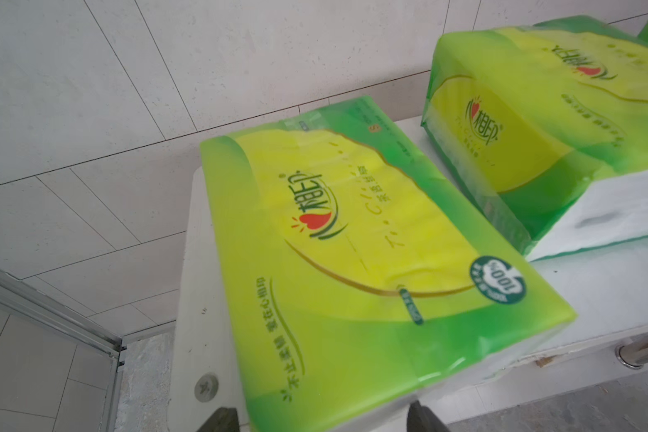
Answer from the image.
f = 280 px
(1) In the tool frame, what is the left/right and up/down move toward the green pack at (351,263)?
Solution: right: 0.009 meters and up: 0.044 meters
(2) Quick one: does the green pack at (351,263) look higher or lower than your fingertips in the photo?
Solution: higher
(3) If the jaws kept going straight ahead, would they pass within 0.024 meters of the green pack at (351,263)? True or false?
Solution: false
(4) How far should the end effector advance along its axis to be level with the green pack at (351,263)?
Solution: 0.021 meters
